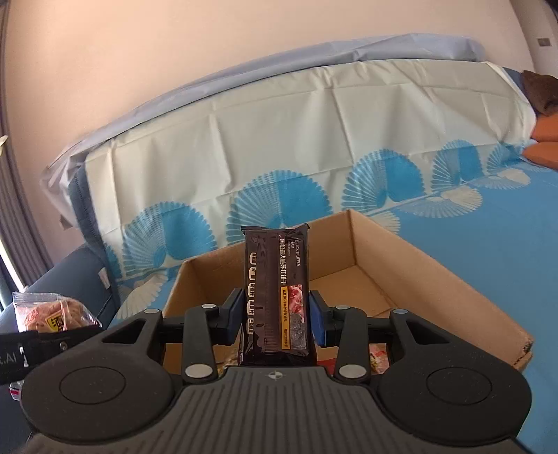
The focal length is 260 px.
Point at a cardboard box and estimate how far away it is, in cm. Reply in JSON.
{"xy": [417, 265], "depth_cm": 23.7}
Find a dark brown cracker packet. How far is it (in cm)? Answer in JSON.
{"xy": [277, 296], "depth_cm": 12.7}
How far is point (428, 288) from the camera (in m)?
0.222
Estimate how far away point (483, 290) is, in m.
0.294
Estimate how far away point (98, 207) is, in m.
0.598
